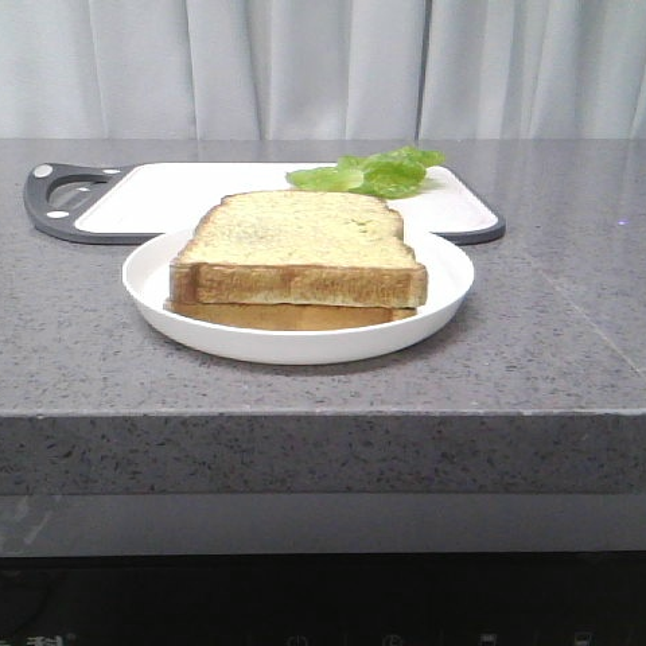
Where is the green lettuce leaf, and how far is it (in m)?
(388, 174), 0.545 m
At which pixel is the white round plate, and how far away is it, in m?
(151, 267), 0.378 m
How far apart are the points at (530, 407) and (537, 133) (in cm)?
68.2
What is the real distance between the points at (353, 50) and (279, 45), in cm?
9.3
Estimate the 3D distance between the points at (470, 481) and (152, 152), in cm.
69.1
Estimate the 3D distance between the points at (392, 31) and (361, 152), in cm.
14.5
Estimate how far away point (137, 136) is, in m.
0.845
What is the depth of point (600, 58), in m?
0.852
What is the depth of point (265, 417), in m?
0.261
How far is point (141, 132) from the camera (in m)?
0.843
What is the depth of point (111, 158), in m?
0.853
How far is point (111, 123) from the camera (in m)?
0.839
